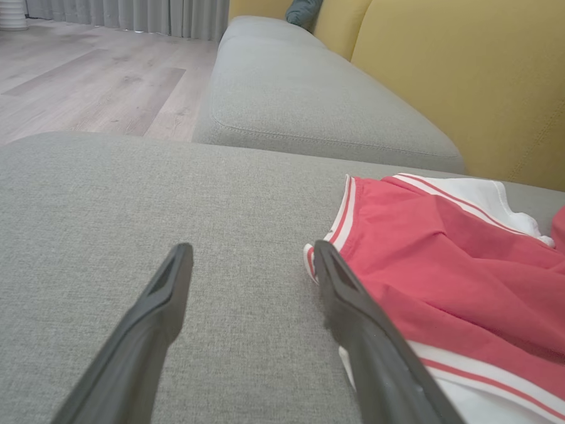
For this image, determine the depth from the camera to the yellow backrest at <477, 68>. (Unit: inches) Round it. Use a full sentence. Relative to the camera, the yellow backrest at <477, 68> sits at a depth of 29 in.
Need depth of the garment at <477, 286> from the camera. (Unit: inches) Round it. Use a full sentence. The camera is separated from the garment at <477, 286> by 8 in.
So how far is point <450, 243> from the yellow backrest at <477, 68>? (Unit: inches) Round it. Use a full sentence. The real-world distance between point <450, 243> and the yellow backrest at <477, 68> is approximately 27 in.
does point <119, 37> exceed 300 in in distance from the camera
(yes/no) no
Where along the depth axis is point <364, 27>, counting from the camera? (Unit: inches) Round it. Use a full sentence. In this image, the depth of point <364, 27> is roughly 55 in.
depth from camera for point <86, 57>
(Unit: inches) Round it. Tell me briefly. Along the camera's viewing axis, point <86, 57> is 80 in out.
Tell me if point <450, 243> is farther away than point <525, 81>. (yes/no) no
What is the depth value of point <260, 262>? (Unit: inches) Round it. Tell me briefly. The camera is separated from point <260, 262> by 9 in.
